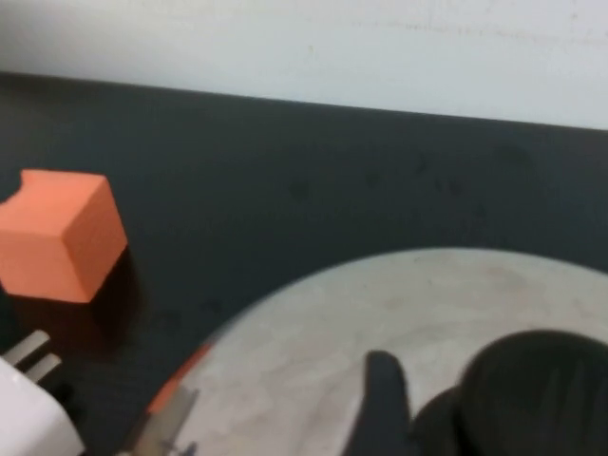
Camera distance of pixel column 260, row 283? A rough figure will do. Say it as you would aloud. Answer: two hundred twenty millimetres
For this image, determine the depth of pixel column 291, row 79. A rough figure will do. Say it as you would aloud. Answer: three hundred twenty-seven millimetres
Measure how far pixel column 260, row 283 and pixel column 144, row 178 are from each other. A rough figure will do. Say it as you would aloud. Answer: ninety-three millimetres
Along the viewing direction, how far away is pixel column 127, row 331? A rough figure will do. Say it as you would aloud. Answer: two hundred five millimetres
